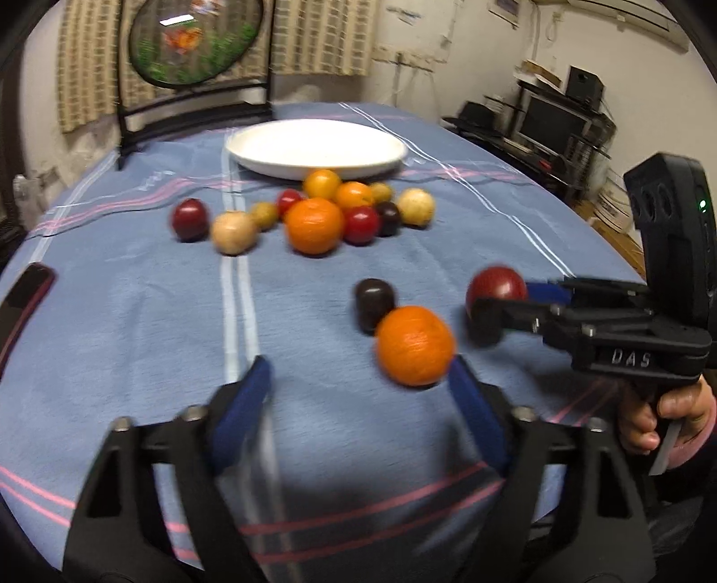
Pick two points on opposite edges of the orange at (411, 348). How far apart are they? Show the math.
Physical span ~ 4.2 cm
Endpoints: (395, 381), (431, 310)
Span in the image = sqrt((431 - 395)**2 + (381 - 310)**2) = 80 px
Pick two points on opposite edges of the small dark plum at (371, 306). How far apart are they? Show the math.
Physical span ~ 2.5 cm
Endpoints: (354, 308), (396, 305)
Span in the image = sqrt((396 - 354)**2 + (308 - 305)**2) = 42 px
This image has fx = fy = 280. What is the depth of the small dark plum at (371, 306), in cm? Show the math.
Depth = focal length * physical span / span in the image = 280 * 2.5 / 42 = 16.7 cm
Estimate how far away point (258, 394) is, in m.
0.097
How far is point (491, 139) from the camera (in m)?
1.036
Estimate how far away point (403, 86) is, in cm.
111.7
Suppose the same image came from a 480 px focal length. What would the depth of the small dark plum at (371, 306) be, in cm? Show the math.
Depth = focal length * physical span / span in the image = 480 * 2.5 / 42 = 28.6 cm
